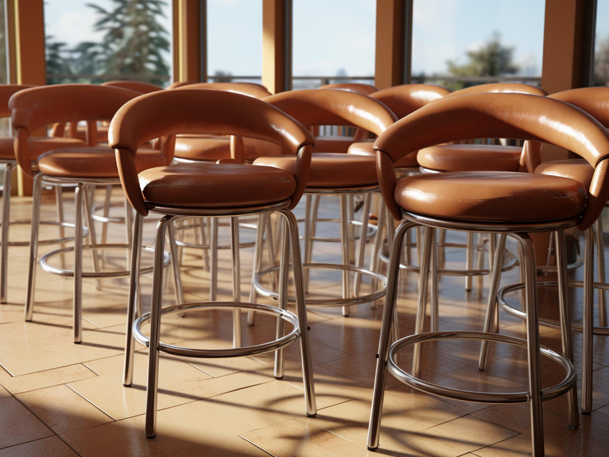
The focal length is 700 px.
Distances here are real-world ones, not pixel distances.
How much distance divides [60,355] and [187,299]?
32.9 inches

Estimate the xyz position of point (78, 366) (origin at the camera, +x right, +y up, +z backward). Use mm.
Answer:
(-775, -474, -2422)

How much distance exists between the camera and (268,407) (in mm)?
2114

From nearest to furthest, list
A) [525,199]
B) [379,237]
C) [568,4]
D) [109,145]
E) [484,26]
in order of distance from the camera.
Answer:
[525,199]
[109,145]
[379,237]
[568,4]
[484,26]

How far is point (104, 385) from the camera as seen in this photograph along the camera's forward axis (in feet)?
7.38

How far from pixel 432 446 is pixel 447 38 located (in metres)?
3.87

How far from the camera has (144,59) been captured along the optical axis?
768 centimetres

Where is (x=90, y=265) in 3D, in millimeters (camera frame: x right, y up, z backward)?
(-1179, -205, -3883)

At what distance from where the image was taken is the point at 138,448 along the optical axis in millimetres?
1838

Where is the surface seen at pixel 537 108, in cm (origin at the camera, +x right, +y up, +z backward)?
(63, 32, -189)

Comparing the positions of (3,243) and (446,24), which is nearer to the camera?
(3,243)

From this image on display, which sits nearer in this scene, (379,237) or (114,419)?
(114,419)

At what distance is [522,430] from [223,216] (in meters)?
1.03

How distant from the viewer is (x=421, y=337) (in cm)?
203

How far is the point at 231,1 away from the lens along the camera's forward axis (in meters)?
7.27

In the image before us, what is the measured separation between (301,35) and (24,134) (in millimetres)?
4031

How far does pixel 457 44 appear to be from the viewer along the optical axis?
509 centimetres

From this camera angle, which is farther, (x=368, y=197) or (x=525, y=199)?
(x=368, y=197)

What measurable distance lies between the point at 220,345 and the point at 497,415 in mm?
1075

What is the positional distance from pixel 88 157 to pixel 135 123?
69 cm

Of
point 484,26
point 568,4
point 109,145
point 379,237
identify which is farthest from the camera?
point 484,26

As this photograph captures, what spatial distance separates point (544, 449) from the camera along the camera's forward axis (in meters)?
1.83

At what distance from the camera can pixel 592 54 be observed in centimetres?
423
